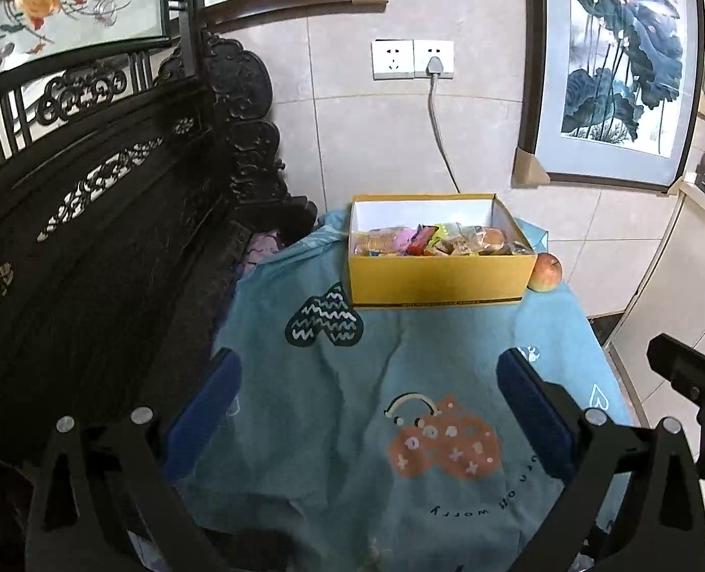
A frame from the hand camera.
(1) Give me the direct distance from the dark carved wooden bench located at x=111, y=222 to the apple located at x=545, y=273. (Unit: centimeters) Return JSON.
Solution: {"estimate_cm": 70.9}
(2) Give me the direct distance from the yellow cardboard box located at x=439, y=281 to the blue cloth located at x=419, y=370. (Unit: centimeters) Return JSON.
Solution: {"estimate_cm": 15.4}
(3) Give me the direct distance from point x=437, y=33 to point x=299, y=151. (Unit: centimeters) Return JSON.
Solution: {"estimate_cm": 41.0}
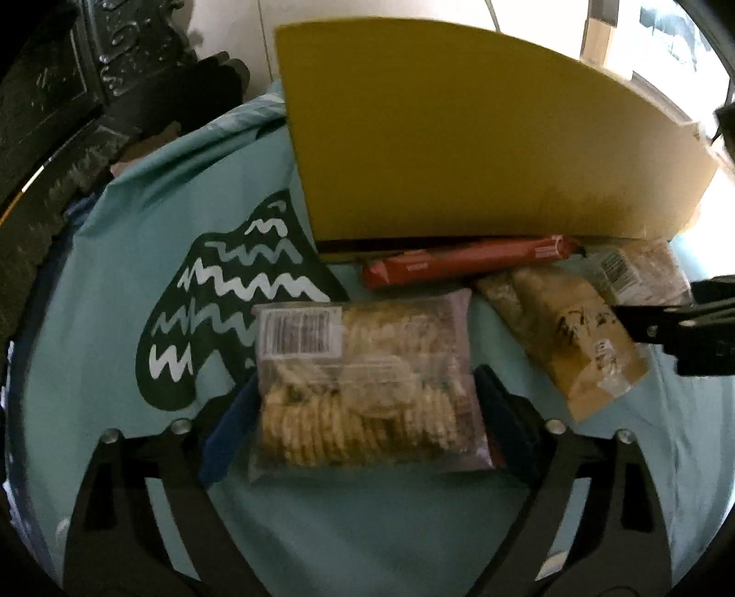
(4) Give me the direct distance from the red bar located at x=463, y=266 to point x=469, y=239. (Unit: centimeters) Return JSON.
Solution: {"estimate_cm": 2.5}
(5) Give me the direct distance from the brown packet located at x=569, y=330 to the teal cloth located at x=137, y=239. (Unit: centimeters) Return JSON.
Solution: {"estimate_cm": 29.7}
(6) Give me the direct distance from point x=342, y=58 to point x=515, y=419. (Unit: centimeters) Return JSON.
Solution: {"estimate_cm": 12.7}
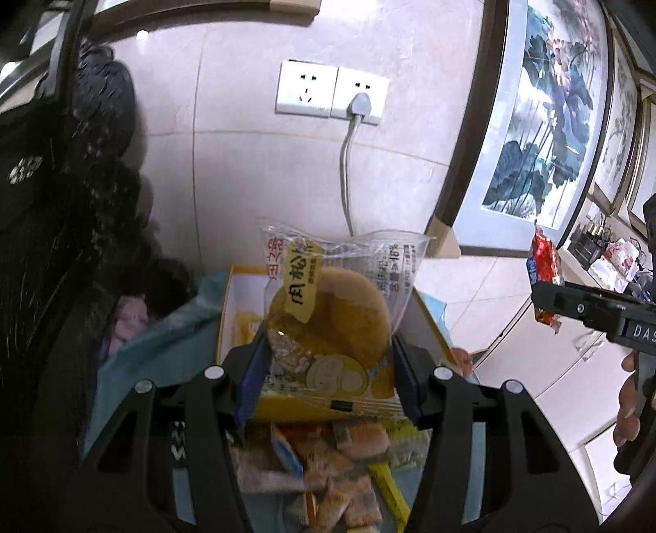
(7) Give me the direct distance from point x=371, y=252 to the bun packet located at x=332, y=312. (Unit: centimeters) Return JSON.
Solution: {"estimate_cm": 3.0}
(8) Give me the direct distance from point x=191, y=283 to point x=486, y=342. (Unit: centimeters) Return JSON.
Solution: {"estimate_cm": 129.3}
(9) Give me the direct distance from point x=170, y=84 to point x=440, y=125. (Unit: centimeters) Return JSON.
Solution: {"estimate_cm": 46.9}
